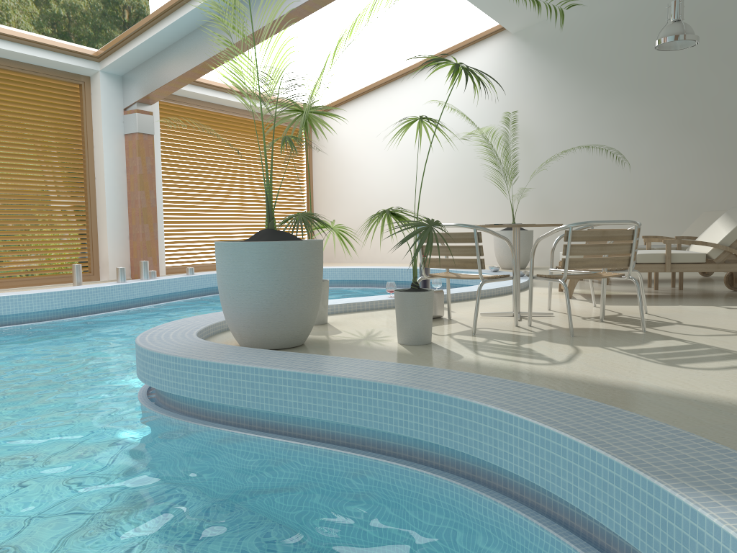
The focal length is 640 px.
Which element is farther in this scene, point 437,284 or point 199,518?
point 437,284

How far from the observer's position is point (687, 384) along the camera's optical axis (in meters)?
2.80

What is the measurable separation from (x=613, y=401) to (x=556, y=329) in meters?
1.84

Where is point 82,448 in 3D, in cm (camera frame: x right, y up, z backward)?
(-129, -77, -287)

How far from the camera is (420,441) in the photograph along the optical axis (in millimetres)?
2637

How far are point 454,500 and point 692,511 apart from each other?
3.18 feet

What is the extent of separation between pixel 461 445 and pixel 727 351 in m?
2.00

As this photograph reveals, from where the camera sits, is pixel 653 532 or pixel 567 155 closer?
pixel 653 532

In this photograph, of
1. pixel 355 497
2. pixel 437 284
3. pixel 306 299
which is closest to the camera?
pixel 355 497

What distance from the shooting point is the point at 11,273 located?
8698 millimetres

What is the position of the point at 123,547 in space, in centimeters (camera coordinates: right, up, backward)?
(-75, -83, -196)

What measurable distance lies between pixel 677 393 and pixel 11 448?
9.61 ft

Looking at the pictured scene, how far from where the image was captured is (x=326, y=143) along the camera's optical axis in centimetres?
1370

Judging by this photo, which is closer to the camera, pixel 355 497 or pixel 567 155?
pixel 355 497

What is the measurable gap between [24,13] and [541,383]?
19083 mm

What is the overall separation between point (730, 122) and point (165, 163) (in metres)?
9.04

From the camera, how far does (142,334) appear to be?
395cm

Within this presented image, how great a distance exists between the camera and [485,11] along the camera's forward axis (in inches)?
401

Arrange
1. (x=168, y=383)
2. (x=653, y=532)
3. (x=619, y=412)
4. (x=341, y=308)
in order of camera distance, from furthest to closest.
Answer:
(x=341, y=308)
(x=168, y=383)
(x=619, y=412)
(x=653, y=532)

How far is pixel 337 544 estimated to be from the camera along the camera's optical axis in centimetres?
195

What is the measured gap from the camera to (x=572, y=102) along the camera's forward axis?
1092 cm

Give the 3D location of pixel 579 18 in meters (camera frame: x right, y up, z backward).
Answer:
(3.56, 4.35, -10.76)

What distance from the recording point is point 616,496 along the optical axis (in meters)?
1.71
